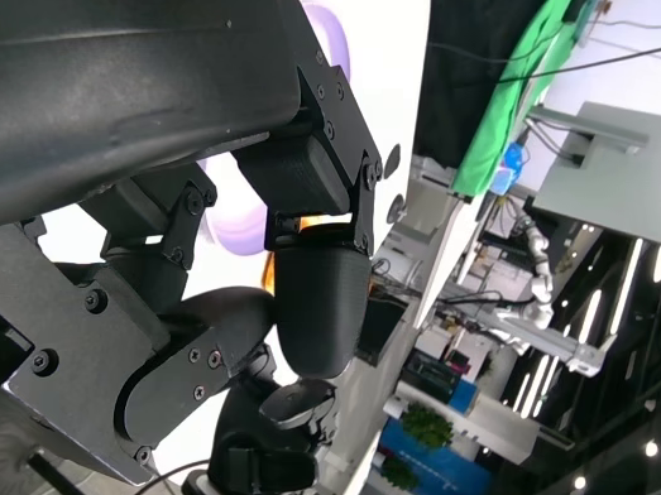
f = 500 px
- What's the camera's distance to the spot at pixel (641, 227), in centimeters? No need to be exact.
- 133 cm
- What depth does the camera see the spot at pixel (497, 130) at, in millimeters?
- 1004 mm
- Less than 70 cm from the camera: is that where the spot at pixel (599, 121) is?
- no
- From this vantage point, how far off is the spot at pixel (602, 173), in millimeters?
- 1439 mm
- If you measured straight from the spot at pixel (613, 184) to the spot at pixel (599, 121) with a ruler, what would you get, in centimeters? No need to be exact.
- 24 cm
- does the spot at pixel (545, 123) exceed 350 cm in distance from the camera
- no
